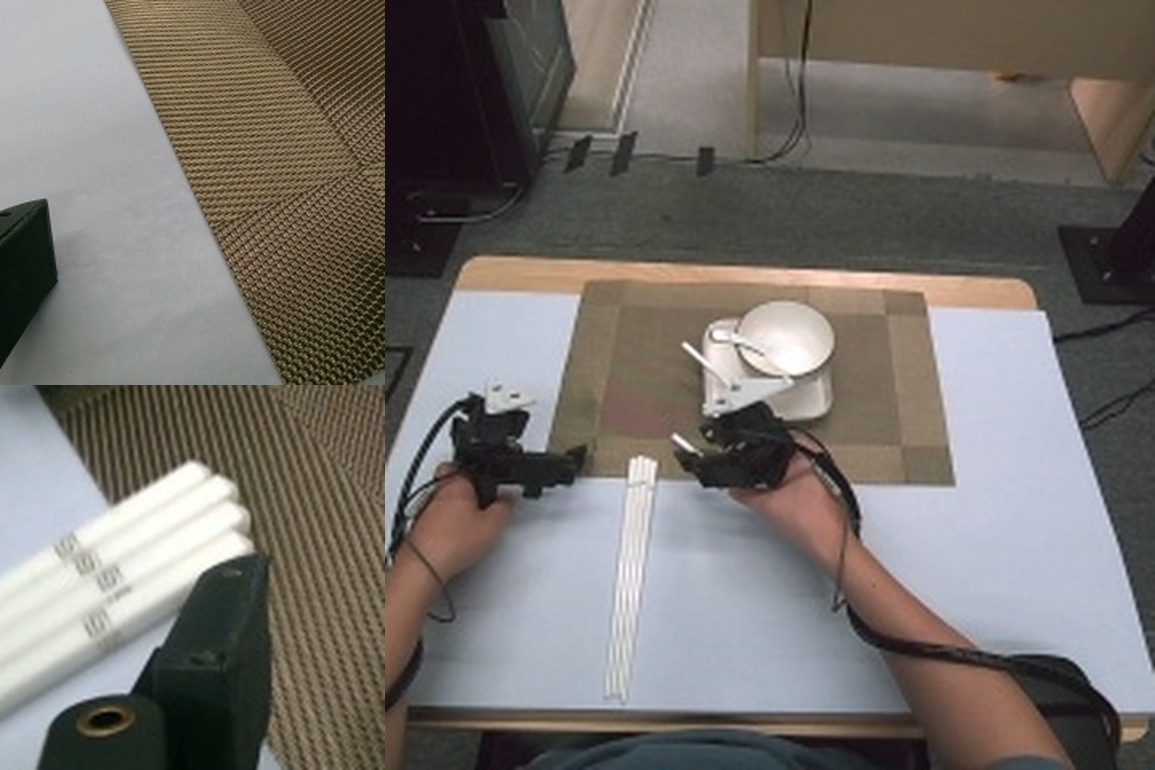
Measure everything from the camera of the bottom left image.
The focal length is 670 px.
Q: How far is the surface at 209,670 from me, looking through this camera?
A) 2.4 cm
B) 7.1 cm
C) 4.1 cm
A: B) 7.1 cm
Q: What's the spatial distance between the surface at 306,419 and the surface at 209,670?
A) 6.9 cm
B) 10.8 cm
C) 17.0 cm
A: B) 10.8 cm
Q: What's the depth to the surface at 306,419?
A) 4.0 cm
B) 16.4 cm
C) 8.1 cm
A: B) 16.4 cm
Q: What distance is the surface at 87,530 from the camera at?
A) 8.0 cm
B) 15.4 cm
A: B) 15.4 cm
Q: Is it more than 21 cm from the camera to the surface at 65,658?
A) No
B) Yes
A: A) No
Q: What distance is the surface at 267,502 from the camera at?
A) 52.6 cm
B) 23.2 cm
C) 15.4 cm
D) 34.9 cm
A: C) 15.4 cm
